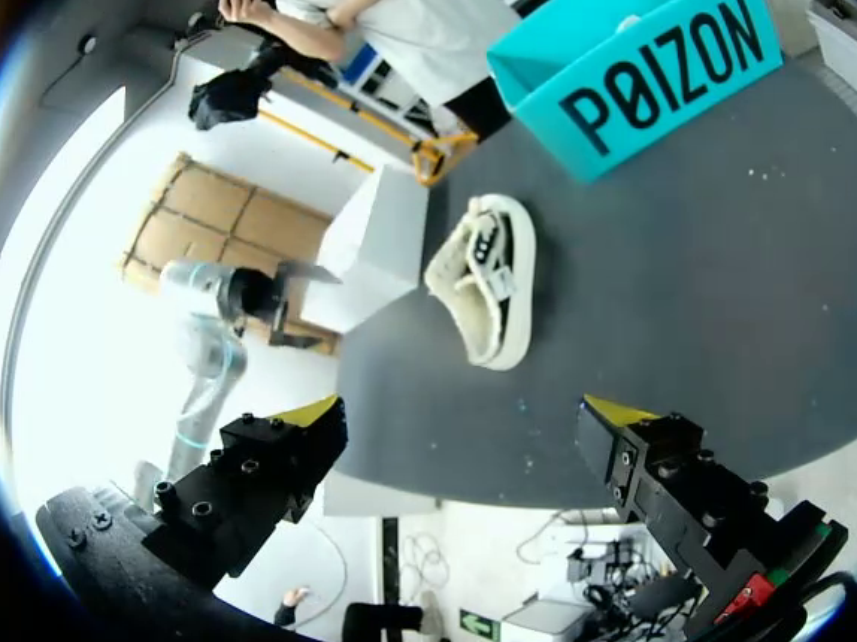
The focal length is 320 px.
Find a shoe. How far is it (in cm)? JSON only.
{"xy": [481, 273], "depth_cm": 36.3}
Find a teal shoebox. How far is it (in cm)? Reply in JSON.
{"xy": [597, 85], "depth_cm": 26.7}
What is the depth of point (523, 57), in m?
0.458
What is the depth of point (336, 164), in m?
2.052
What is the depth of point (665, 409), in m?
0.227
